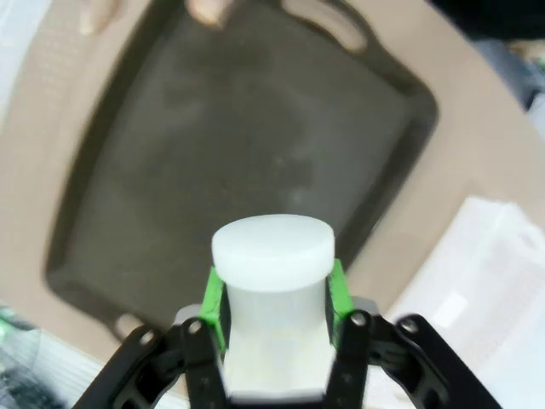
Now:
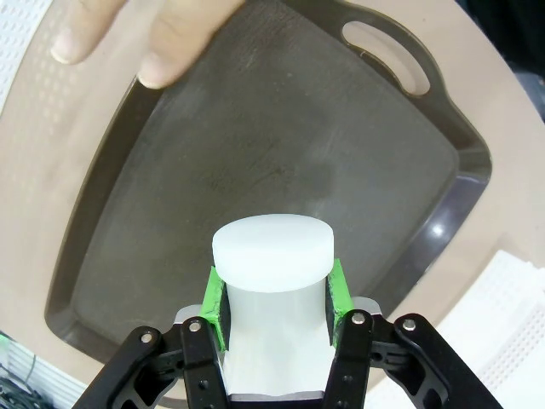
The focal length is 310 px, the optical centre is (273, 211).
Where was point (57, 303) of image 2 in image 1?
[53, 263]
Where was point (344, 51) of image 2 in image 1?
[287, 20]
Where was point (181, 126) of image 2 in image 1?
[158, 93]
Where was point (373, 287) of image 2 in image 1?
[340, 232]
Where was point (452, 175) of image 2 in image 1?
[403, 121]
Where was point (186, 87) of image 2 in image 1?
[161, 61]
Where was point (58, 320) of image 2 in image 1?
[53, 280]
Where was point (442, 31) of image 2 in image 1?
out of view
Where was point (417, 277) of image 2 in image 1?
[379, 217]
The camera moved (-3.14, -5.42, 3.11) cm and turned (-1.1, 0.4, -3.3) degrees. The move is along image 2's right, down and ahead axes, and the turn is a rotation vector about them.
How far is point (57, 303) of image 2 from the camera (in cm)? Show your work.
Match in image 1: (53, 263)
Lens distortion: too large to triangulate
Depth ~ 24.2 cm
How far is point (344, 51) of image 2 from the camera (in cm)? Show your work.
Match in image 1: (287, 20)
Lens distortion: too large to triangulate
Depth ~ 21.2 cm
